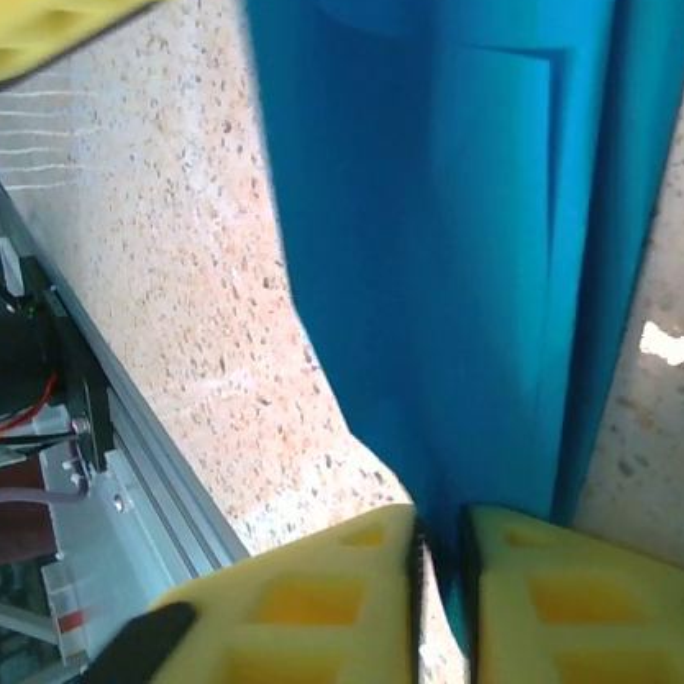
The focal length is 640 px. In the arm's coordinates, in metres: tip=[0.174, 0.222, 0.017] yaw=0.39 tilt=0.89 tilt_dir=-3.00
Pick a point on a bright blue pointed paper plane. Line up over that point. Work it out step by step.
Bright blue pointed paper plane: at (473, 59)
Spot straight below the gripper: (465, 524)
Error right in the image ~ -0.003 m
Error up in the image ~ 0.065 m
Image right, in the arm's axes = (cos(yaw), sin(yaw)) = (cos(0.39), sin(0.39)) = (0.925, 0.380)
Image up, in the arm's axes = (-sin(yaw), cos(yaw)) = (-0.380, 0.925)
Move = error right * image right + error up * image up = -0.003 * (0.925, 0.380) + 0.065 * (-0.380, 0.925) = (-0.027, 0.059) m
Target = tip + move = (0.174, 0.222) + (-0.027, 0.059) = (0.147, 0.281) m
Distance to move = sqrt((-0.027)**2 + 0.059**2) = 0.065 m
Lined up before moving (within 0.02 m)? 0.065 >= 0.02, so no
